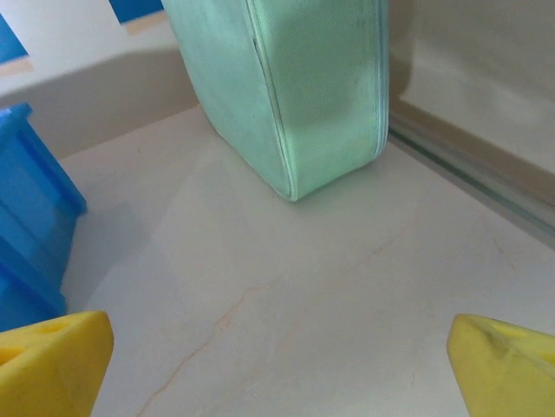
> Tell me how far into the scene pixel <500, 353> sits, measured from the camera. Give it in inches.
around 3 in
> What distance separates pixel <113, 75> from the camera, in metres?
around 0.49 m
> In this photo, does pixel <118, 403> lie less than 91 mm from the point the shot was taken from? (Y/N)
N
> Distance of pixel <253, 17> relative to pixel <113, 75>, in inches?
around 15 in
